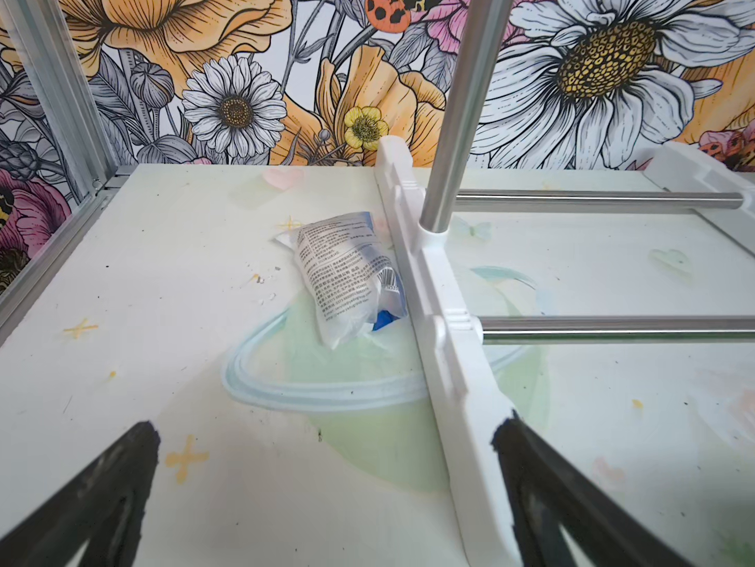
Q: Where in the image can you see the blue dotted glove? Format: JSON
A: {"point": null}
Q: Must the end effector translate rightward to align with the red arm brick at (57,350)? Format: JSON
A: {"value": null}
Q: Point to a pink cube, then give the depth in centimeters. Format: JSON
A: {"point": null, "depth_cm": null}
